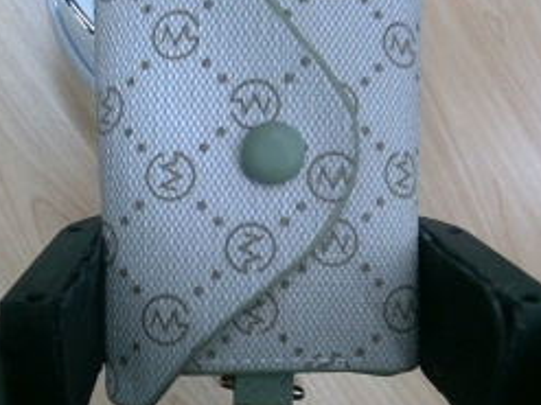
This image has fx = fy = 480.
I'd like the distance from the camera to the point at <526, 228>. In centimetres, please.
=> 30.6 cm
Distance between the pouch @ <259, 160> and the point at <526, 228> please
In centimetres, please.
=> 27.7 cm
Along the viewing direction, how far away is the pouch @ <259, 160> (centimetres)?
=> 7.8 cm
